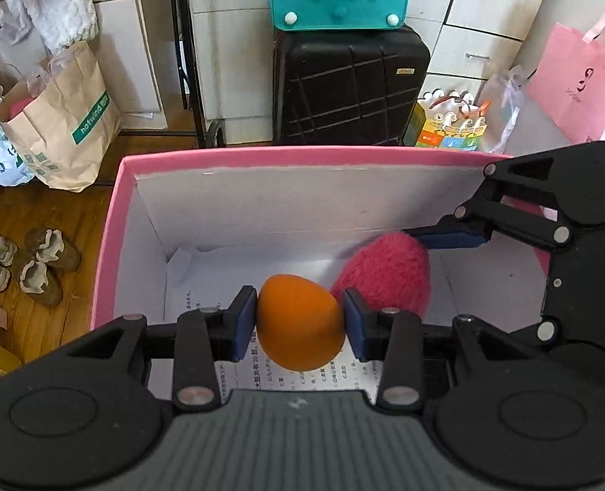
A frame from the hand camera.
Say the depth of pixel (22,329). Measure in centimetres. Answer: The camera is 78.2 centimetres from pixel (22,329).
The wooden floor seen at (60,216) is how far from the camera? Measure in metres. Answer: Somewhere near 0.964 metres.
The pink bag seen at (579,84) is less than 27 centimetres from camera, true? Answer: no
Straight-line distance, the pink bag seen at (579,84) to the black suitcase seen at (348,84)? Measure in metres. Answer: 0.638 metres
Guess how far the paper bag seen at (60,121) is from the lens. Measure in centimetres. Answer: Around 66.9 centimetres.
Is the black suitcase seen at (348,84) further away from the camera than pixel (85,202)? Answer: no
